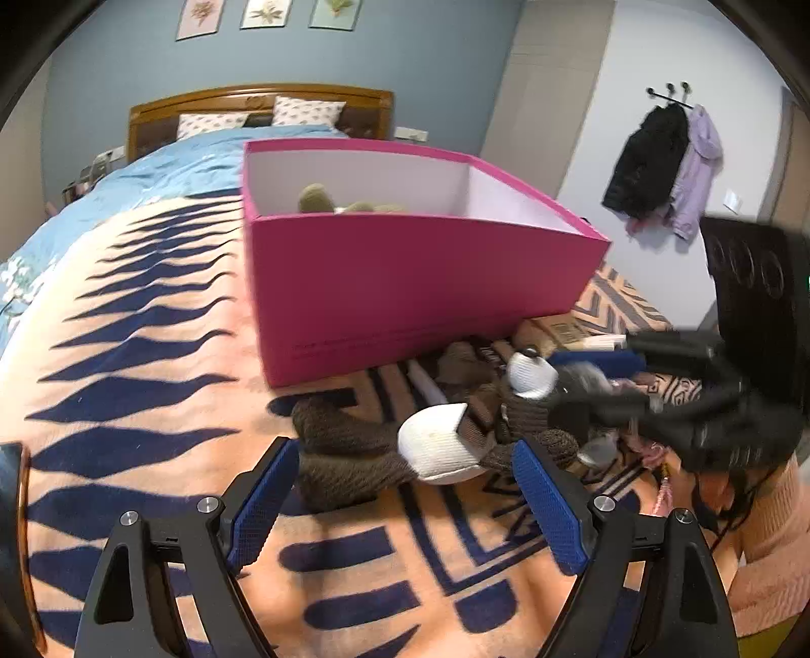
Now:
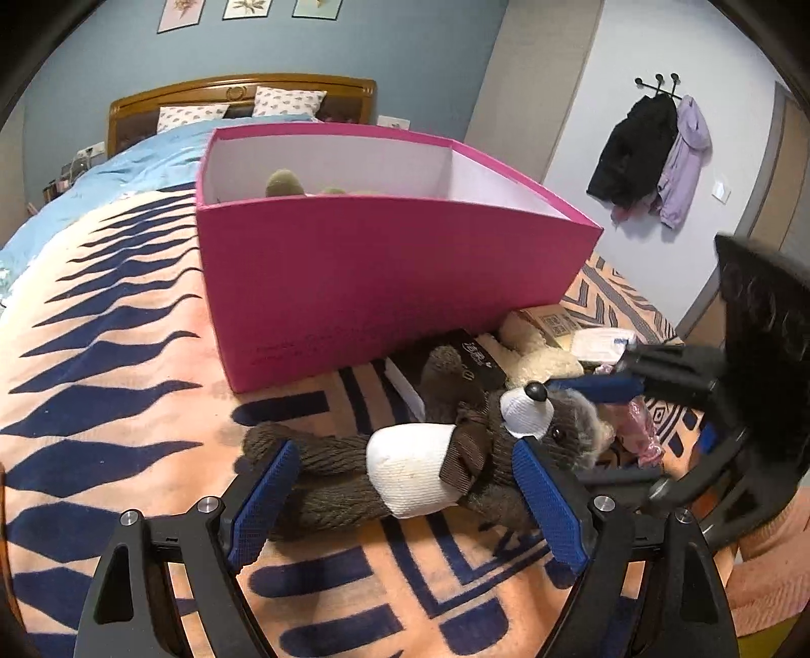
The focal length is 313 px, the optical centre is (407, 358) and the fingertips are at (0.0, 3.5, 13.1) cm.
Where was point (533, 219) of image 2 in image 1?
[545, 234]
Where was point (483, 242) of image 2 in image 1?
[498, 255]
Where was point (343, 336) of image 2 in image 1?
[373, 339]
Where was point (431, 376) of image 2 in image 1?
[449, 365]
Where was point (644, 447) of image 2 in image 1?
[648, 447]
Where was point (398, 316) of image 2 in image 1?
[421, 322]
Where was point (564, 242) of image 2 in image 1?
[574, 255]
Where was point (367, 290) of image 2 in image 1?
[395, 298]
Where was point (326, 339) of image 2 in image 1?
[357, 341]
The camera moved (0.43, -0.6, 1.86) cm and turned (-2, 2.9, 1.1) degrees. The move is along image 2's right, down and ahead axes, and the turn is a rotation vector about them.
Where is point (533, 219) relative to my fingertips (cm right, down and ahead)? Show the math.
In image 1: (545, 234)
Lens distortion: too large to triangulate
Depth by eye ≈ 16.2 cm
Right of the camera ≈ 7.4 cm
Down from the camera ≈ -8.2 cm
Offset = (right, down, depth) − fingertips = (7.4, -8.2, 16.2) − (0.0, 3.5, 13.1) = (7.4, -11.7, 3.1) cm
Would closing now pinch that exact spot? no
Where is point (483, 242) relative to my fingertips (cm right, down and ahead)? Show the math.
In image 1: (498, 255)
Lens distortion: small
Corrected for the turn = (498, 255) rotated by (2, -2.9, -1.1) degrees = (480, 243)
Disparity in x = 480 − 483 = -3 px, too small to triangulate
Depth by eye ≈ 15.7 cm
Right of the camera ≈ 4.1 cm
Down from the camera ≈ -6.2 cm
Offset = (right, down, depth) − fingertips = (4.1, -6.2, 15.7) − (0.0, 3.5, 13.1) = (4.1, -9.7, 2.6) cm
Would closing now pinch that exact spot? no
